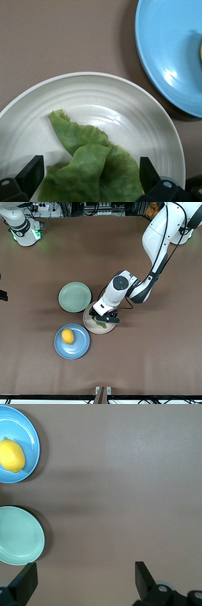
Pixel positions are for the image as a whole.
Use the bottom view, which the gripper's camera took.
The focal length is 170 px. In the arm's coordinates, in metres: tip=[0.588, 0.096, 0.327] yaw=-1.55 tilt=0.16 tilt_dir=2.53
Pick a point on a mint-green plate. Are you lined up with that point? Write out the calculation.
Mint-green plate: pixel (12, 535)
Where the gripper would land: (103, 496)
Gap right in the image ≈ -0.287 m
Gap up in the image ≈ -0.123 m
Image right, in the arm's axes = (cos(yaw), sin(yaw)) = (cos(-1.55), sin(-1.55)) = (0.021, -1.000)
Image up, in the arm's axes = (-sin(yaw), cos(yaw)) = (1.000, 0.021)
Move = gap right · image right + gap up · image up = -0.287 · (0.021, -1.000) + (-0.123) · (1.000, 0.021) = (-0.129, 0.284) m
Target = tip + move = (0.588, 0.096) + (-0.129, 0.284) = (0.459, 0.380) m
Length of the move = √((-0.129)² + 0.284²) = 0.312 m
Lined up (within 0.02 m)? 0.312 ≥ 0.02, so no
